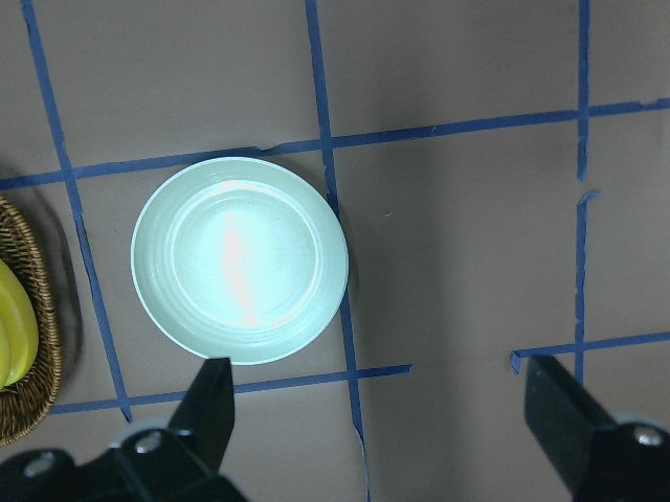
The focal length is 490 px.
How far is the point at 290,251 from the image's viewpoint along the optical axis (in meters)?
0.466

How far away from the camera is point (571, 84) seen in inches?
17.54

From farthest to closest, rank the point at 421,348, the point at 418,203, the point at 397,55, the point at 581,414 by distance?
the point at 421,348 → the point at 418,203 → the point at 397,55 → the point at 581,414

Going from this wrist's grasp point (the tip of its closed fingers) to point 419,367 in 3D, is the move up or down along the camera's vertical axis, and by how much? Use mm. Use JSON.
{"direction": "down", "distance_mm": 85}

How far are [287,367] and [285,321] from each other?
0.057m

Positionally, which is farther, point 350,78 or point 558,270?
point 558,270

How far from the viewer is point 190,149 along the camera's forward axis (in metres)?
0.446

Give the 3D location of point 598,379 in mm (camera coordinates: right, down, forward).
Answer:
(273, 140, 523)

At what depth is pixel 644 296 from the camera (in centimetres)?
50.2

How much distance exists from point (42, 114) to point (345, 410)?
407 mm

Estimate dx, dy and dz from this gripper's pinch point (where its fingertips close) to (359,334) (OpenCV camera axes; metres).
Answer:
(0.005, 0.048, 0.339)

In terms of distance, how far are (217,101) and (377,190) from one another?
0.166 metres

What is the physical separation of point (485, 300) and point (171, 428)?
0.427 meters

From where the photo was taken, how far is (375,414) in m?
0.522

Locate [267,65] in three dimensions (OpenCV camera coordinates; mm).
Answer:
(-67, -162, 431)

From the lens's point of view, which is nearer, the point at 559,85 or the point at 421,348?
the point at 559,85

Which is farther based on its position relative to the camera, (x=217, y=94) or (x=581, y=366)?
(x=581, y=366)

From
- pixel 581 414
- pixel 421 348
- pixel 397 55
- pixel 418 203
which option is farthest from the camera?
pixel 421 348

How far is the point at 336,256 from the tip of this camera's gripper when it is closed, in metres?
0.300

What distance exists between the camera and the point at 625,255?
0.489 m

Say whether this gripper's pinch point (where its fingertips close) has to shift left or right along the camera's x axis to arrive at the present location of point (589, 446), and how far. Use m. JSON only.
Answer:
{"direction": "right", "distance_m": 0.043}

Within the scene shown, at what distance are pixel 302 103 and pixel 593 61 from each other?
0.265m

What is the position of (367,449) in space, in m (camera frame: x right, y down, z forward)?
(0.027, 0.218, 0.533)

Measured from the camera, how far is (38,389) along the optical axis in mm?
472

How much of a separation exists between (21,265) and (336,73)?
340 millimetres

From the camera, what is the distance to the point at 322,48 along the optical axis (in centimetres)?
42.9

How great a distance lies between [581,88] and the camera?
447 millimetres
